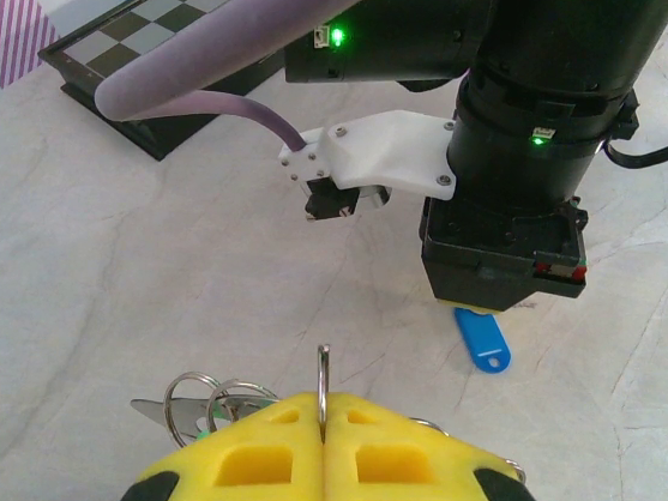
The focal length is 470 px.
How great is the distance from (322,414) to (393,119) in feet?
0.569

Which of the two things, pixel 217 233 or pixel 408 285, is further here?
pixel 217 233

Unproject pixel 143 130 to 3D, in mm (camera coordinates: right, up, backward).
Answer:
(-158, 100, -382)

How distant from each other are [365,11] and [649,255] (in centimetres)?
26.8

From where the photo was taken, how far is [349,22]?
5.08 inches

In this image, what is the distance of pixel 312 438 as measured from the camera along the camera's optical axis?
0.239ft

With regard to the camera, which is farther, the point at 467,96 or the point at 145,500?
the point at 467,96

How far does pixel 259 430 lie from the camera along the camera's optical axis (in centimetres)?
7.5

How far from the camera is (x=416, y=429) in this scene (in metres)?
0.076

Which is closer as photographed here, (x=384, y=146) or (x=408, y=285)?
(x=384, y=146)

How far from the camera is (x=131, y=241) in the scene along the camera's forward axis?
1.155ft

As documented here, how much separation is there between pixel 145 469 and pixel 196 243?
0.153 meters

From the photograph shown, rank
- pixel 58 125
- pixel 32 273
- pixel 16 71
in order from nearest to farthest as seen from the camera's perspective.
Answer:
pixel 32 273, pixel 58 125, pixel 16 71

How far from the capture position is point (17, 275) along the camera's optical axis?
346mm

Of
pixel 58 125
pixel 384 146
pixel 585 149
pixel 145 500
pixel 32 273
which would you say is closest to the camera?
pixel 145 500

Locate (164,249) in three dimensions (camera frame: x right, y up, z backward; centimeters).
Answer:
(-12.5, 0.0, -34.4)

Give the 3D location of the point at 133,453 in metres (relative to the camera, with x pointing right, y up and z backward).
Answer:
(-0.114, -0.116, -0.266)

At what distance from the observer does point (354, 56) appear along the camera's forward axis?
0.137 m

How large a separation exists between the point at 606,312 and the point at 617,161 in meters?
0.118

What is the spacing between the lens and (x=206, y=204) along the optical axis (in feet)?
1.199

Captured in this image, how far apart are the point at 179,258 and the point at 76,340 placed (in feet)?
0.285

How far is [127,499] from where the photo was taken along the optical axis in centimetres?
5.9

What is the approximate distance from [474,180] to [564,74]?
0.182ft
